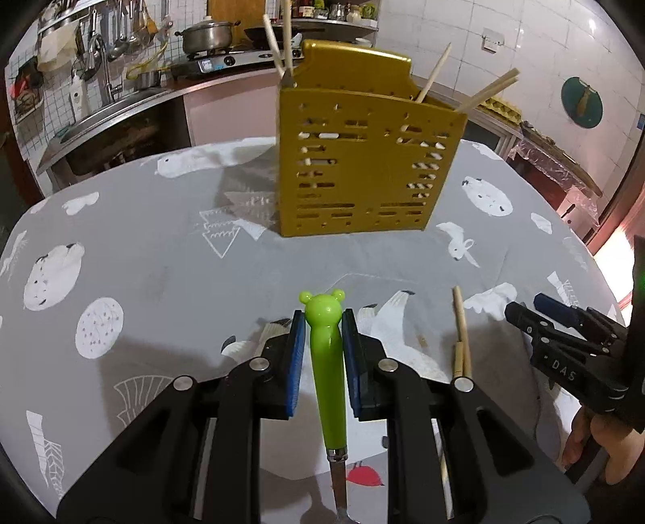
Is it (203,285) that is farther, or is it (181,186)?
(181,186)

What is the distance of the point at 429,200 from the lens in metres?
0.22

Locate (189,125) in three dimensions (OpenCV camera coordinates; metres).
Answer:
(-0.526, -0.519, 0.786)

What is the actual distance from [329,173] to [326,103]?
0.06 m

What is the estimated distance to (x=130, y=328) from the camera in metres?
0.15

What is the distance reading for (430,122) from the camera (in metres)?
0.16

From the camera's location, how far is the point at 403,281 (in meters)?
0.20

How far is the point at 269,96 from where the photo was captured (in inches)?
41.30

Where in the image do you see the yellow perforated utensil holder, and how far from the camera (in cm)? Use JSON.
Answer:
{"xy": [363, 161], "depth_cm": 17.8}

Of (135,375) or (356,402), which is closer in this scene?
(356,402)

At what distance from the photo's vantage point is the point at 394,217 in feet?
0.75

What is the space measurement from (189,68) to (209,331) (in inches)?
45.11

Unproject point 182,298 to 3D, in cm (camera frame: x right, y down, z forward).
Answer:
(-10.9, 3.2, 17.0)

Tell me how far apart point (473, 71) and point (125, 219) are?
1.88 m

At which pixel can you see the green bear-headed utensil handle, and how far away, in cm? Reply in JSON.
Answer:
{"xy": [325, 363], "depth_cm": 10.4}

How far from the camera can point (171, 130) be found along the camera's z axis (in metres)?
0.82

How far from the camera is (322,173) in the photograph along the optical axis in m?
0.18

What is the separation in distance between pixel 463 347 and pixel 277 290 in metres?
0.15

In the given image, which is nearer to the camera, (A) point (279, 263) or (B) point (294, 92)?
(B) point (294, 92)
